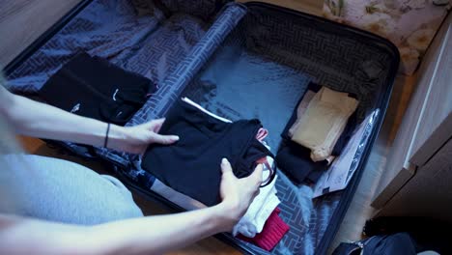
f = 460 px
**The folded navy clothing at (203, 152) — how wide is it in reality?**
around 23.2 cm

**What's the camera's distance to the red folded garment at (269, 232)?**
around 113.9 cm

